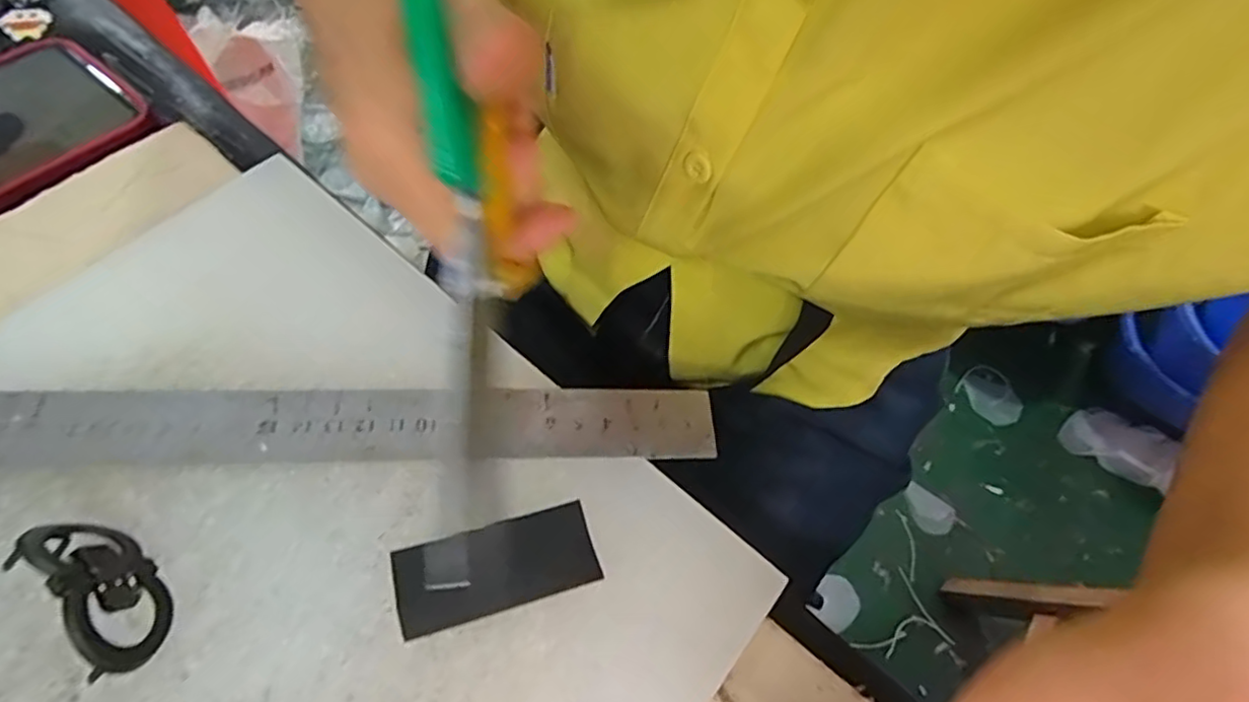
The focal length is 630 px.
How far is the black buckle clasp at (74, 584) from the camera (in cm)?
17.0
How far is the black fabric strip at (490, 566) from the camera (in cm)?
19.5
